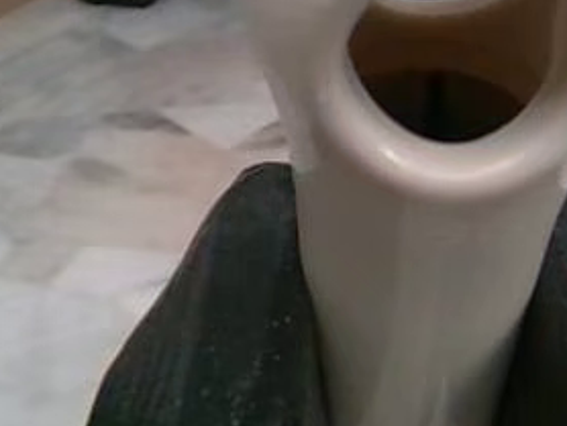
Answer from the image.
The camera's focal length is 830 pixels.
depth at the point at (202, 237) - 8.8 cm
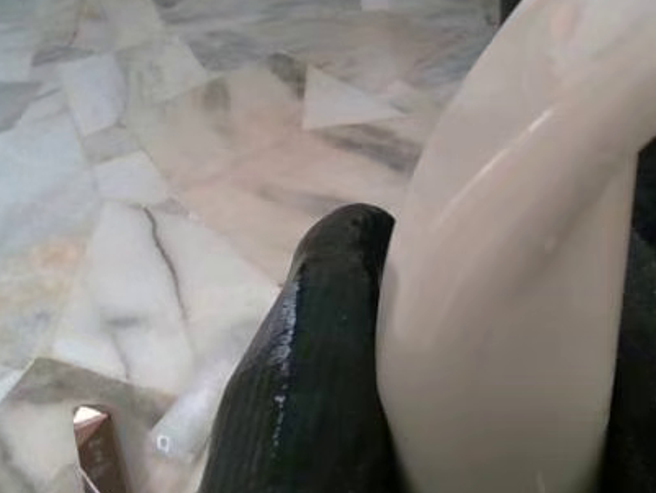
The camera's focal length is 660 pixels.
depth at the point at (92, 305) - 102.1 cm
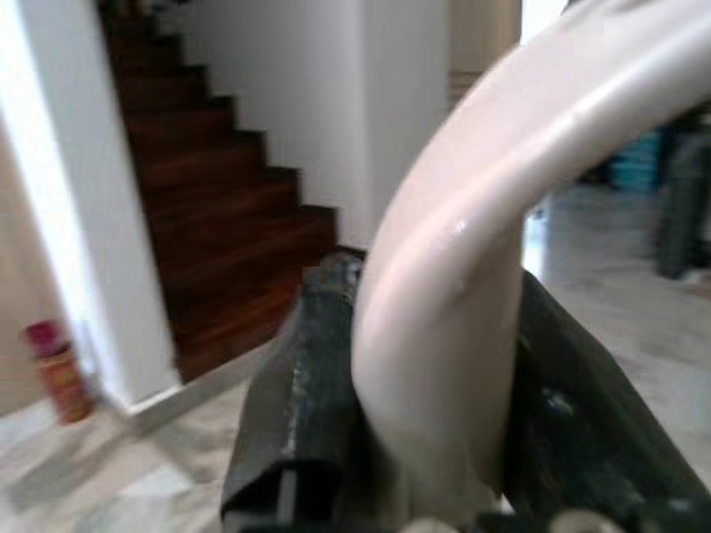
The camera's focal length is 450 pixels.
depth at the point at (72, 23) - 95.3 cm
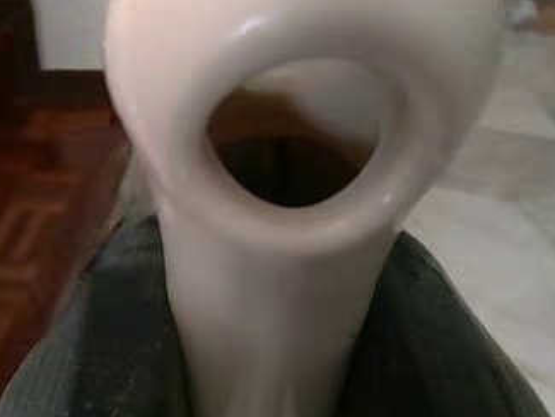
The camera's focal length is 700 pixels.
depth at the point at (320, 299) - 6.3 cm
